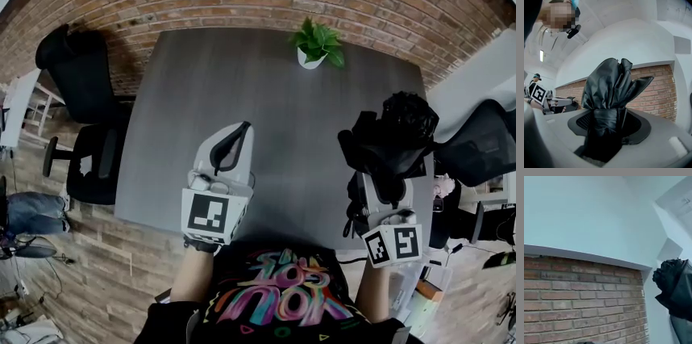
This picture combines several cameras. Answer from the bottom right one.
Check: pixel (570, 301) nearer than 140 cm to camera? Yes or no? yes
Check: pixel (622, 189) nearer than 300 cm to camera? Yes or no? yes
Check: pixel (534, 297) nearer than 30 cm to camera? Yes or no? no
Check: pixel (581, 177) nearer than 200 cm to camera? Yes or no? yes
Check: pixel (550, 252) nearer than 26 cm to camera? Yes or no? no
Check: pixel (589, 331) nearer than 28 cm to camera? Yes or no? no
